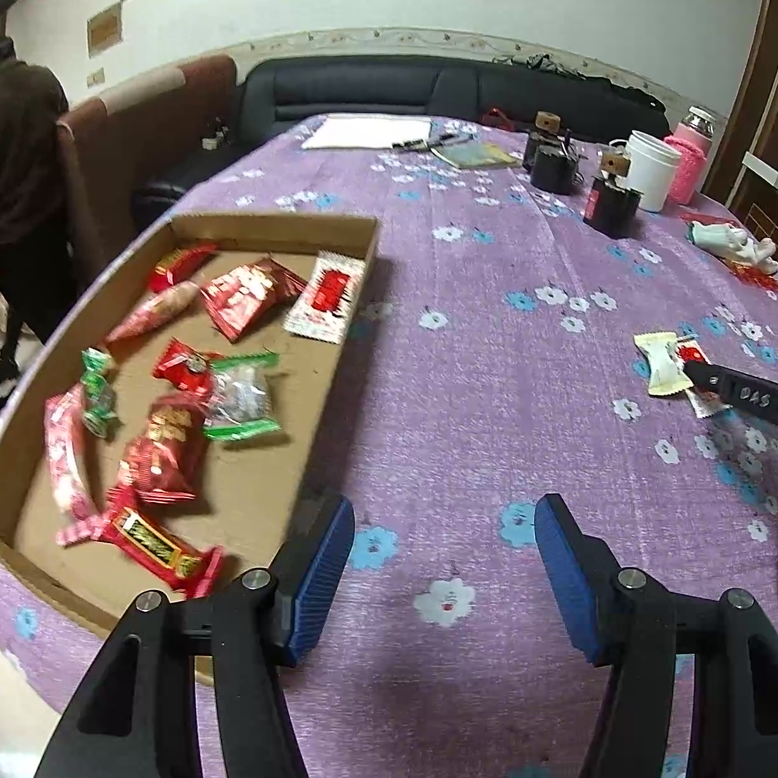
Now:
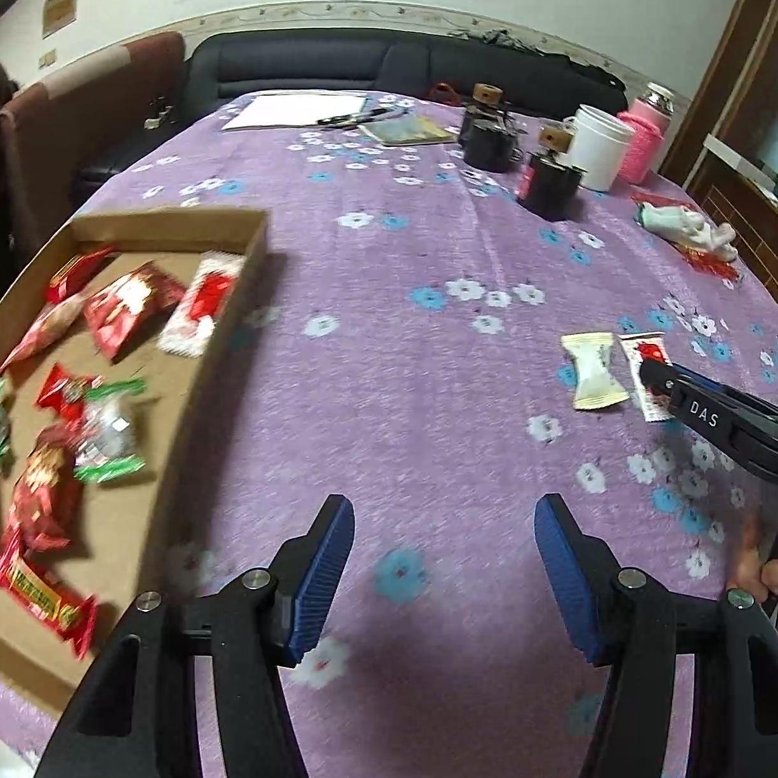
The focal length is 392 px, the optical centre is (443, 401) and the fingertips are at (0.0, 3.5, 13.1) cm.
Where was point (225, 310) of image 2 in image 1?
[353, 301]
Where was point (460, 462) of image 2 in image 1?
[561, 434]
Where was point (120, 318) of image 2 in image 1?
[242, 303]
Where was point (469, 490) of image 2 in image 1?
[570, 456]
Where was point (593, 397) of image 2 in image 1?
[664, 385]
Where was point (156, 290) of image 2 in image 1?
[276, 282]
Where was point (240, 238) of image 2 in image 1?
[352, 243]
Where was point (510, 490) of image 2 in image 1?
[603, 457]
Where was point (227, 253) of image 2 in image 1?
[341, 255]
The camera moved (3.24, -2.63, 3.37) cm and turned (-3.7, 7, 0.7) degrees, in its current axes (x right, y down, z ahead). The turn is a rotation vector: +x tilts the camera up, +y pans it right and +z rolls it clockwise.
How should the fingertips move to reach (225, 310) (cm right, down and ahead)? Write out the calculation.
In image 1: (353, 301)
Lens distortion: too large to triangulate
Depth ≈ 16.9 cm
Right of the camera ≈ -10.8 cm
Down from the camera ≈ -4.5 cm
From the fingertips = (right, down, depth) - fingertips = (-10.8, -4.5, 16.9) - (0.0, 3.5, 13.1) = (-10.8, -8.0, 3.8) cm
Between the fingers? no
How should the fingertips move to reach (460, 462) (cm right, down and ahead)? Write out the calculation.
In image 1: (561, 434)
Lens distortion: small
Without the rotation = (561, 434) rotated by (3.7, -7, -0.7) degrees = (510, 407)
Parallax in y = 407 - 462 = -55 px
Pixels from centre = 407 - 401 = 6 px
Depth = (focal length * move down - pixels from centre * move ahead) / parallax = (392 * (-2.63) - 6 * 3.37) / (-55) = (-1030.96 - 20.22) / (-55) = -1051.18 / (-55) = 19.1 cm
Right of the camera = (x - centre x) * depth / focal length = (460 - 443) * 19.1 / 392 = 0.8 cm
Down from the camera = (y - centre y) * depth / focal length = (462 - 401) * 19.1 / 392 = 3.0 cm
From the fingertips = (right, down, depth) - fingertips = (0.8, 3.0, 19.1) - (0.0, 3.5, 13.1) = (0.8, -0.5, 6.0) cm
Between the fingers? no
